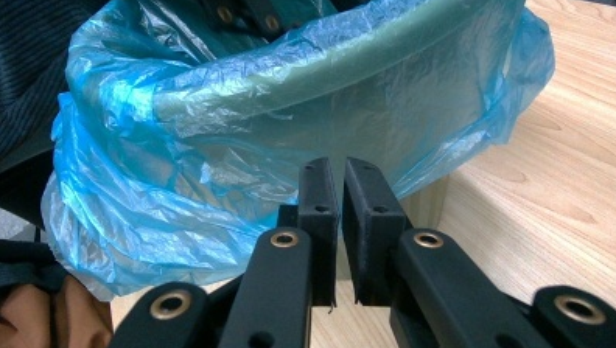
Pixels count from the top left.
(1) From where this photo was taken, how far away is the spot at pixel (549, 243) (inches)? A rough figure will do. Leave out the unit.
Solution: 9
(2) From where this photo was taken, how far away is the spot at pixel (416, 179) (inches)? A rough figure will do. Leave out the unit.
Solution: 6
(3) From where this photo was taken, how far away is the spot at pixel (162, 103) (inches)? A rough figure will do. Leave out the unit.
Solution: 4
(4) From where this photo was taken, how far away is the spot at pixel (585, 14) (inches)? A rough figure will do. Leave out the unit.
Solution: 15
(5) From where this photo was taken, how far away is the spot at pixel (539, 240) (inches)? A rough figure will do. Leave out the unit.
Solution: 9
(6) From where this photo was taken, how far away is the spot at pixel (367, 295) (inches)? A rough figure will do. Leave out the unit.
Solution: 3
